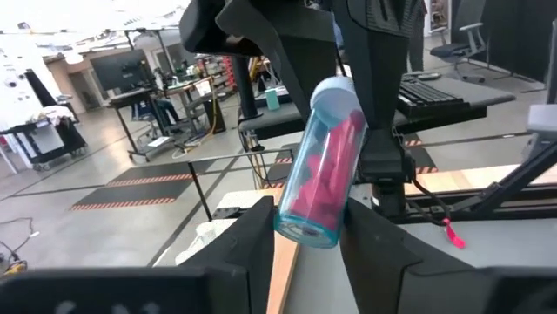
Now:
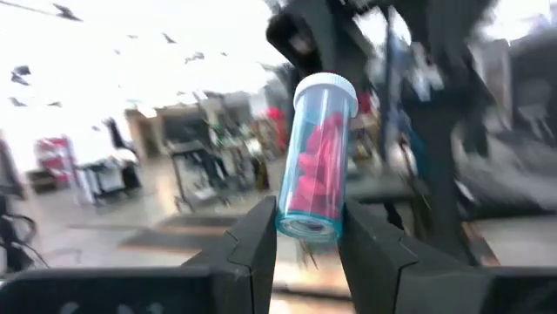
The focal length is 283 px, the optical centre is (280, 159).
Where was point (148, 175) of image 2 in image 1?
[91, 131]
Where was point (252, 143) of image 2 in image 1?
[203, 85]
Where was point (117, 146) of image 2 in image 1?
[44, 102]
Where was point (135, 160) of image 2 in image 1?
[71, 115]
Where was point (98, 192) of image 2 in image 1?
[35, 155]
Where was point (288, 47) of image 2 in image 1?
moved
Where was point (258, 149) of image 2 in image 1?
[209, 91]
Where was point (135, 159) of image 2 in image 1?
[71, 114]
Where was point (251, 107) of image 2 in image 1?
hidden
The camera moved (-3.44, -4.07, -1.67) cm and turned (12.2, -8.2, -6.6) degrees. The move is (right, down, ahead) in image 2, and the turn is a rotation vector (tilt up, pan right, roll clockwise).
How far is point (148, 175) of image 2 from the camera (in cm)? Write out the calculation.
In image 1: (91, 131)
Lens distortion: small
Corrected for the turn = (91, 131) rotated by (-12.2, 8.2, 6.6) degrees = (146, 174)
Disparity in x = 146 - 148 = -2 px, too small to triangulate
Estimated depth ≈ 529.2 cm
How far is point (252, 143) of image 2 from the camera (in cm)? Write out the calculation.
In image 1: (203, 85)
Lens distortion: small
Corrected for the turn = (203, 85) rotated by (-12.2, 8.2, 6.6) degrees = (252, 142)
Disparity in y = 142 - 143 = -1 px, too small to triangulate
Estimated depth ≈ 481.0 cm
